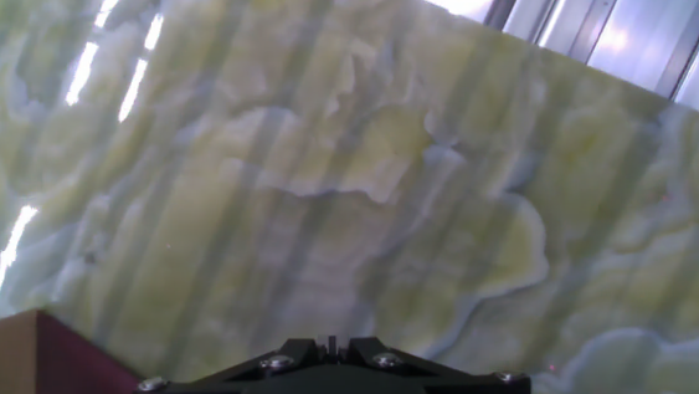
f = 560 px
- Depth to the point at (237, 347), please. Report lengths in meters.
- Approximately 0.285 m
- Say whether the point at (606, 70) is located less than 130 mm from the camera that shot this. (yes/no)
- No
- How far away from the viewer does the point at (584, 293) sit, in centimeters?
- Approximately 25.5 cm
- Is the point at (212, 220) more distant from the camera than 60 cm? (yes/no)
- No
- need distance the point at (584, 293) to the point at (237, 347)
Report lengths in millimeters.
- Approximately 168 mm
